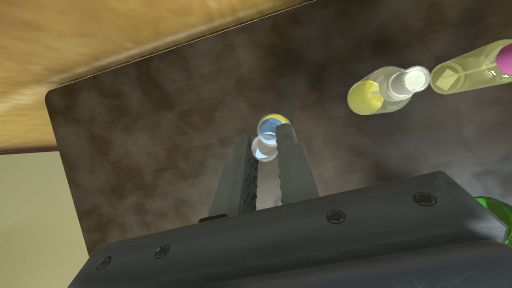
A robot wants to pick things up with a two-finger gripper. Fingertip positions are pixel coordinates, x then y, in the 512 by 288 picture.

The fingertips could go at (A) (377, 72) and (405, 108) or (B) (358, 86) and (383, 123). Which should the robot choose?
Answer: A

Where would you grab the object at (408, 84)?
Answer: [[384, 61], [402, 114]]

